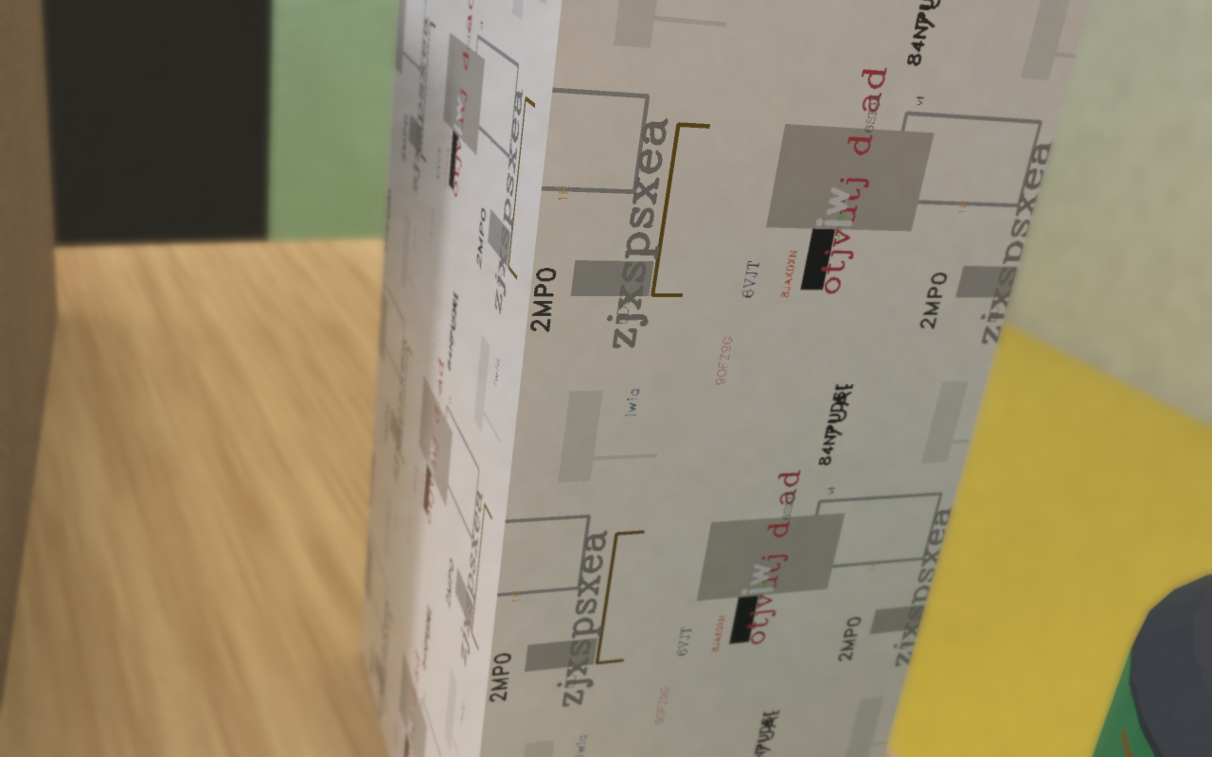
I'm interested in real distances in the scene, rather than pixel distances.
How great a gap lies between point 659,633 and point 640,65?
0.080 meters

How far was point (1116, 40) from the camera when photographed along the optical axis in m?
2.874

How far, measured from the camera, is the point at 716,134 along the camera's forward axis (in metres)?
0.144

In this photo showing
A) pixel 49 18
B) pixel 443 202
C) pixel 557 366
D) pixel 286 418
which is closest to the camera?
pixel 557 366

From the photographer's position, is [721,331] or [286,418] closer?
[721,331]

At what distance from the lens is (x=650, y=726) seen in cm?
18.0

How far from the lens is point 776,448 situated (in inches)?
6.54

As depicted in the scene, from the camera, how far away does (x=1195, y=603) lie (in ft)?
0.376

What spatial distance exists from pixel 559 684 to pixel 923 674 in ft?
5.459

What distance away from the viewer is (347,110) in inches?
103.33

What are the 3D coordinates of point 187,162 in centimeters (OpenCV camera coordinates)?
(-25.1, -12.9, 72.9)

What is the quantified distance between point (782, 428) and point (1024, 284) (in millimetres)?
3208

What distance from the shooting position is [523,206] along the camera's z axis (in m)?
0.146

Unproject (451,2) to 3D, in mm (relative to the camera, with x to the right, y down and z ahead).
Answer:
(-23, -55, 178)

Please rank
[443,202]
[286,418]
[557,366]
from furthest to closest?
[286,418], [443,202], [557,366]

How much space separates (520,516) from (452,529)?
0.100 feet

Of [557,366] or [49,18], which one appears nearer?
[557,366]

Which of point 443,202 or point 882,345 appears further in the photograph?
point 443,202

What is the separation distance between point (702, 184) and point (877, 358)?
0.038 m

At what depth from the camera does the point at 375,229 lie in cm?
276.7

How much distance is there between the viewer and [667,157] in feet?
0.468

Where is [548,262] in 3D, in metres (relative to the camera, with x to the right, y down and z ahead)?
(-0.007, -0.014, 0.143)

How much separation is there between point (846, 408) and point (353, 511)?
7.37 inches
